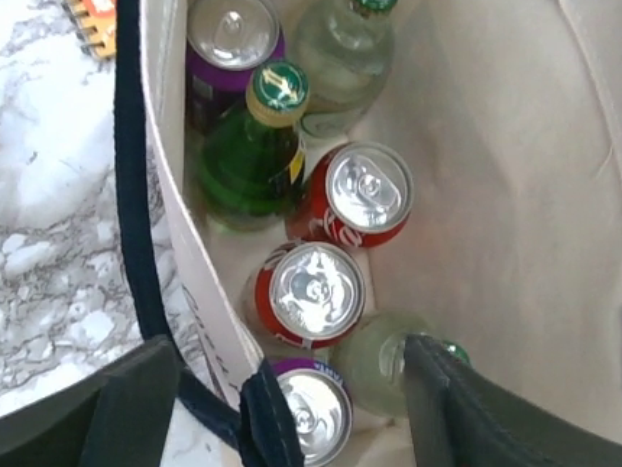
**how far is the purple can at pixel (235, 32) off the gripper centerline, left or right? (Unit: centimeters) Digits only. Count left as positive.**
3.8

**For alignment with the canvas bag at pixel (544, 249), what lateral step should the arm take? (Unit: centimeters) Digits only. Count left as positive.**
-12.8

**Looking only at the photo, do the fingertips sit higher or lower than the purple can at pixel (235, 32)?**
lower

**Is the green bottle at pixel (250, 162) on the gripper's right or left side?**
left

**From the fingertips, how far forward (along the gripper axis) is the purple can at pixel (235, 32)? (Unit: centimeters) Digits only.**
23.6

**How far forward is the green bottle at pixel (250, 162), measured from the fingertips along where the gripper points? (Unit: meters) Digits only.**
0.160

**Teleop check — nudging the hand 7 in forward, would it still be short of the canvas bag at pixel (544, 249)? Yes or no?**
no

